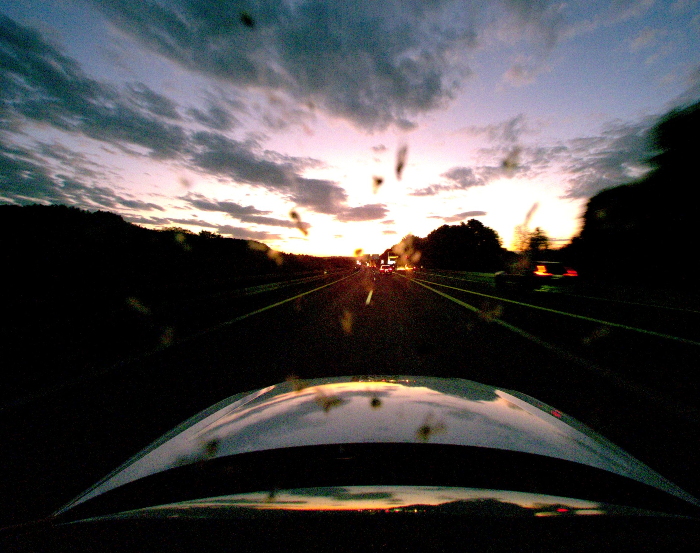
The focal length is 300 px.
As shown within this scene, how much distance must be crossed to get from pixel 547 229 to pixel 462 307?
3040cm

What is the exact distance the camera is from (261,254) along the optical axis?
17633 millimetres

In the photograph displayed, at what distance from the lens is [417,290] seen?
16.9m

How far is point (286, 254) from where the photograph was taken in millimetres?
20981

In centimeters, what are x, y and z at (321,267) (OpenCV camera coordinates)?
(-267, -83, 2825)

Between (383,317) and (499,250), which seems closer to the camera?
(383,317)

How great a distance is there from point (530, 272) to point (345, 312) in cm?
953

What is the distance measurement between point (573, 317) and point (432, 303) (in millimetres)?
4558

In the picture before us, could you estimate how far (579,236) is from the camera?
72.9 ft

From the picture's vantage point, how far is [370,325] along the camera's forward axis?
7.54 metres

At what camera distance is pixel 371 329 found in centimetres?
706

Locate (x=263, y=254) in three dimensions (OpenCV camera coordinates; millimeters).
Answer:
(-5045, -1275, 17709)

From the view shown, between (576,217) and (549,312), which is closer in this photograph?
(549,312)

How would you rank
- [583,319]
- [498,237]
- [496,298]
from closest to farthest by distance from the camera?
[583,319]
[496,298]
[498,237]

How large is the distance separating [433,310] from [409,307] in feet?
3.90

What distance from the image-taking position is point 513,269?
1501 cm

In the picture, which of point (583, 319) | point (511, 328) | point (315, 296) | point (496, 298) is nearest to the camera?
point (511, 328)

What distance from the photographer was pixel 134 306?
7.39 m

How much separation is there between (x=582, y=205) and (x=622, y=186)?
8.62ft

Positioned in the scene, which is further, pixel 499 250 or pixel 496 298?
pixel 499 250

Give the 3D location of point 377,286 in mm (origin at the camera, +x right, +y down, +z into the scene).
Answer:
(1950, 680, 21242)

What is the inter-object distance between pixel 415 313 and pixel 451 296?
4783 mm

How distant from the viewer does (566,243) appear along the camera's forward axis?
26083 mm
